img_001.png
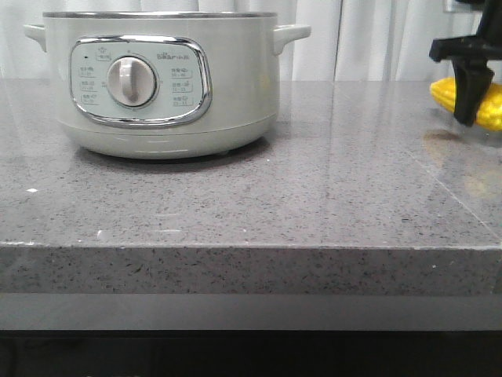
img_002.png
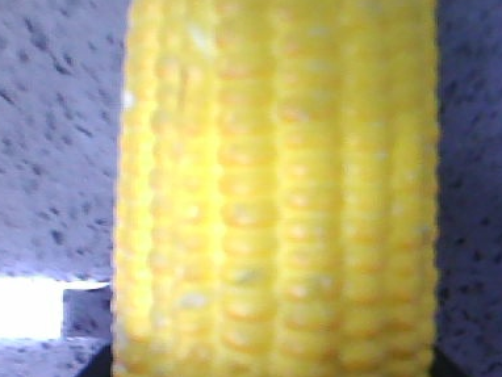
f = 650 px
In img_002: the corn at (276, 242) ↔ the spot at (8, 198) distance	9.3 cm
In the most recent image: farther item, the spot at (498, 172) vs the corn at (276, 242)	the spot at (498, 172)
